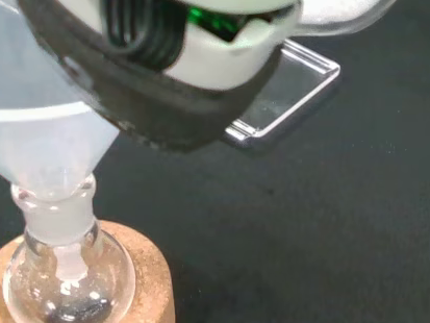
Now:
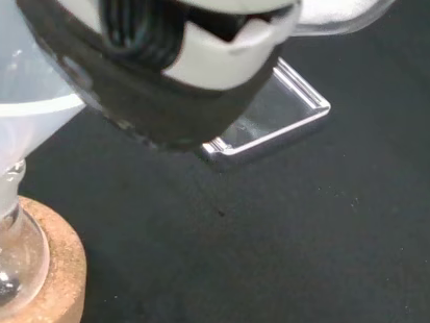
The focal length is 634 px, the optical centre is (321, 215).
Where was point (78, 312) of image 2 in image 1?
[172, 310]
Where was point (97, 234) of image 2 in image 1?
[163, 240]
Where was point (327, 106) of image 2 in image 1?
[337, 68]
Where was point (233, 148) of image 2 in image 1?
[262, 129]
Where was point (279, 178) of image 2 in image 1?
[313, 146]
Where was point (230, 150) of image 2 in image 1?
[259, 132]
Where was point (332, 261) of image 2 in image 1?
[387, 207]
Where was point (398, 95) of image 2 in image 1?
[399, 39]
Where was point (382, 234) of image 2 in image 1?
[426, 171]
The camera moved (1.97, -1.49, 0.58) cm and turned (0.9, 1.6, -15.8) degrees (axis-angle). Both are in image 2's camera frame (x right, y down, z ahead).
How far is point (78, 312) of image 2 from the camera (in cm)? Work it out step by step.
In image 1: (172, 310)
Lens distortion: small
Without the rotation = (172, 310) rotated by (-0.9, -1.6, 15.8) degrees = (131, 274)
Disparity in x = 131 − 78 = 53 px
Pixels from centre = 131 − 321 = -190 px
Depth = (focal length × move right − pixels from centre × move ahead) ÷ disparity = (634 × 1.97 − (-190) × 0.58) ÷ 53 = (1248.98 − (-110.2)) ÷ 53 = 1359.18 ÷ 53 = 25.6 cm
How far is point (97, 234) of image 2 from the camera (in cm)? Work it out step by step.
In image 1: (163, 240)
Lens distortion: small
Without the rotation = (163, 240) rotated by (-0.9, -1.6, 15.8) degrees = (142, 203)
Disparity in x = 142 − 97 = 45 px
Pixels from centre = 142 − 321 = -179 px
Depth = (focal length × move right − pixels from centre × move ahead) ÷ disparity = (634 × 1.97 − (-179) × 0.58) ÷ 45 = (1248.98 − (-103.82)) ÷ 45 = 1352.8 ÷ 45 = 30.1 cm
